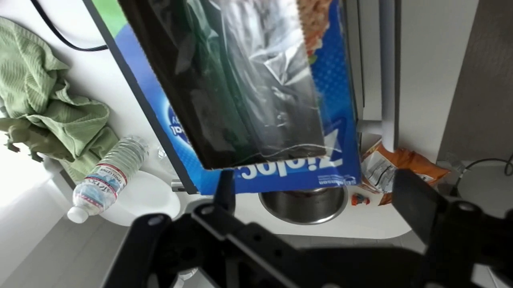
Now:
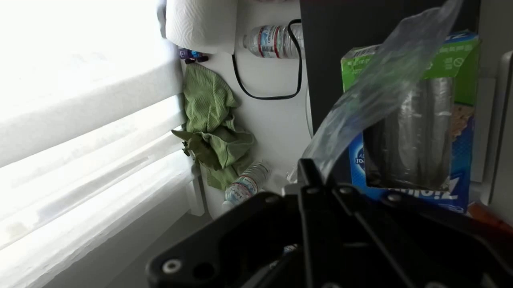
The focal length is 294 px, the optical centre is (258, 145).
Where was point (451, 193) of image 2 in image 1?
[331, 157]
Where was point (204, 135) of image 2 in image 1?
[30, 118]
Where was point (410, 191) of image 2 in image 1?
[271, 165]
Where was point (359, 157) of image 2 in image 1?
[173, 123]
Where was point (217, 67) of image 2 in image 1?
[13, 11]
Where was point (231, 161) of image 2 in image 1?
[80, 147]
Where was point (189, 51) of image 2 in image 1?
out of view
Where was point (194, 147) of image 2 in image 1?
[23, 138]
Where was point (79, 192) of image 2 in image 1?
out of view
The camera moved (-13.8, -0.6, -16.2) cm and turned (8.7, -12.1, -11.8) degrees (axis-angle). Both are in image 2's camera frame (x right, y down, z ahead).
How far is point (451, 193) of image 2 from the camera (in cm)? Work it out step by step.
Same point in image 1: (331, 157)
Lens distortion: small
Without the rotation = (331, 157) rotated by (-8.7, 12.1, 11.8) degrees = (394, 228)
Parallax in x = 394 - 451 = -57 px
Pixels from centre = 394 - 258 = 136 px
Depth = (focal length × move right - pixels from centre × move ahead) / parallax = (294 × (-13.8) - 136 × (-16.2)) / (-57) = (-4057.2 - (-2203.2)) / (-57) = -1854 / (-57) = 32.5 cm
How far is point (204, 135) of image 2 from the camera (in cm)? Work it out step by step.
Same point in image 1: (30, 118)
Lens distortion: small
Without the rotation = (30, 118) rotated by (-8.7, 12.1, 11.8) degrees = (123, 129)
Parallax in x = 123 - 204 = -81 px
Pixels from centre = 123 - 258 = -135 px
Depth = (focal length × move right - pixels from centre × move ahead) / parallax = (294 × (-13.8) - (-135) × (-16.2)) / (-81) = (-4057.2 - 2187) / (-81) = -6244.2 / (-81) = 77.1 cm
